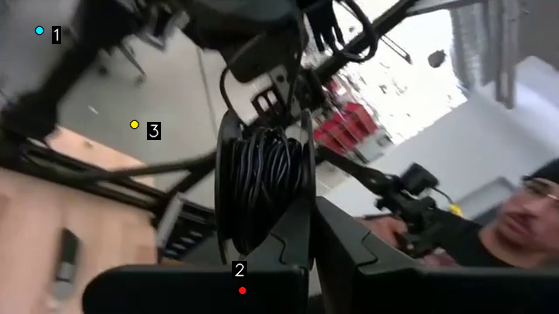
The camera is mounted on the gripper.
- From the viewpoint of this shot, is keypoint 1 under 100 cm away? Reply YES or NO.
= NO
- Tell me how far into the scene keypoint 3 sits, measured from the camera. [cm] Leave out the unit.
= 232.9
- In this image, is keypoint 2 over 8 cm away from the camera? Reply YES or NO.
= NO
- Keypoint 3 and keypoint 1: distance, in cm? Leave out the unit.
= 90.4
